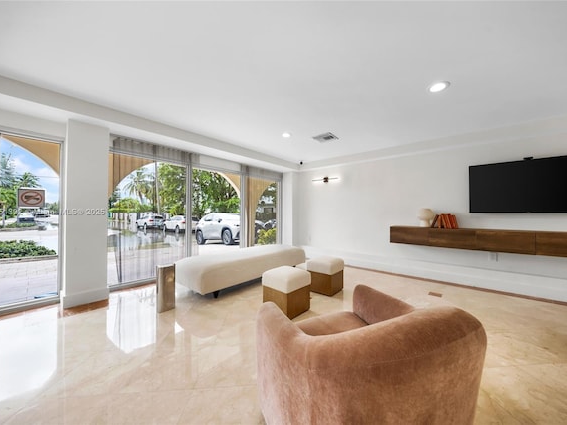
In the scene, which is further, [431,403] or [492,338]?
[492,338]

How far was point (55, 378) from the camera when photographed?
1.72 meters

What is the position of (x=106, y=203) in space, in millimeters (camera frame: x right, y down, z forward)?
(-2363, -129, 3179)

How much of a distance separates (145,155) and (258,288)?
112 inches

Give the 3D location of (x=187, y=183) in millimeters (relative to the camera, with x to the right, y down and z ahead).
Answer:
(-1769, -551, 4309)

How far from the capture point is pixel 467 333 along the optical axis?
729mm

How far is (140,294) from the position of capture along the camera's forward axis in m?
3.32

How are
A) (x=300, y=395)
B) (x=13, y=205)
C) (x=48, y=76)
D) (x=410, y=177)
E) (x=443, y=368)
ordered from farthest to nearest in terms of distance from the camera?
(x=410, y=177) → (x=13, y=205) → (x=48, y=76) → (x=300, y=395) → (x=443, y=368)

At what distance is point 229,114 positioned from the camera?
120 inches

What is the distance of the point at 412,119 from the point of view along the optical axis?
9.99 feet

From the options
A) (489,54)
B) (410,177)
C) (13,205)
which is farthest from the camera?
(410,177)

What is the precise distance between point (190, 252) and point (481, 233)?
488 centimetres

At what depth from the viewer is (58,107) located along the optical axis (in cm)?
266

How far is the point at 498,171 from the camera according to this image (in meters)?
3.21

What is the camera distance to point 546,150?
293 cm

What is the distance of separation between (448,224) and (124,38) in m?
4.62

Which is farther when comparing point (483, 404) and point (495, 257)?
point (495, 257)

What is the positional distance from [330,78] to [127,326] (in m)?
3.26

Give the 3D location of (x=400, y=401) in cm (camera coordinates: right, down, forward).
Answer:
(38, 60, 69)

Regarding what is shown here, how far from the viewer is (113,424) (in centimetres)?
135

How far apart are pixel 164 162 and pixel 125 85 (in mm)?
1724

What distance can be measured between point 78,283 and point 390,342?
12.1 feet

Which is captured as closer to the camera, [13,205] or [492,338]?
[492,338]
